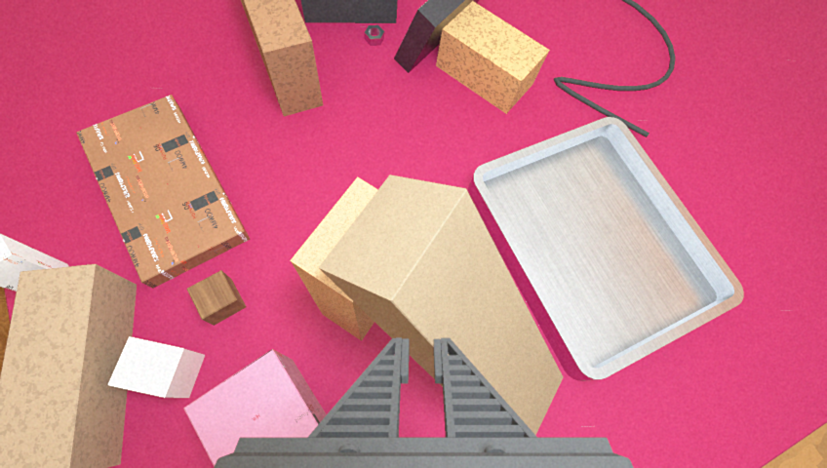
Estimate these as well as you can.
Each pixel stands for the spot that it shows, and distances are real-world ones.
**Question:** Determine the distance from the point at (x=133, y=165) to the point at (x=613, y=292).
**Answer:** 44.1 cm

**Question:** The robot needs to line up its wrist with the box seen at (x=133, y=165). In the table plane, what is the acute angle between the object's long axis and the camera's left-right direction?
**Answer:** 58 degrees

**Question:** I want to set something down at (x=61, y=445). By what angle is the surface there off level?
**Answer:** 0 degrees

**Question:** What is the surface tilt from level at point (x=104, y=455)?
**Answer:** 90 degrees

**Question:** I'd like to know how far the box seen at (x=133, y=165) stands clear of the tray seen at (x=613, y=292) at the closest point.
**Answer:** 20.6 cm

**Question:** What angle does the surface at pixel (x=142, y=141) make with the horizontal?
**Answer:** 0 degrees

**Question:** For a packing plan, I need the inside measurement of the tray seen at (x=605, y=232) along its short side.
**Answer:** 15.5 cm

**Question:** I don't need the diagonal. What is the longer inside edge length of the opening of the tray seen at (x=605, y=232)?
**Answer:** 19.0 cm

